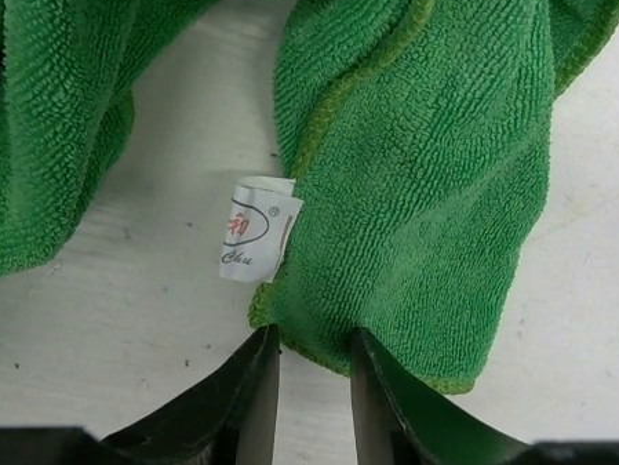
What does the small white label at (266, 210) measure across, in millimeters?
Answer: approximately 16 mm
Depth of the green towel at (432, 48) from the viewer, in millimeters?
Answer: approximately 109 mm
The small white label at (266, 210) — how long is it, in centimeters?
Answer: approximately 3.0 cm
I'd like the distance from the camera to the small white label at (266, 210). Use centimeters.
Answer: approximately 14.3 cm
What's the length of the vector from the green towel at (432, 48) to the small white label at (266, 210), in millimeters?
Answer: approximately 58 mm
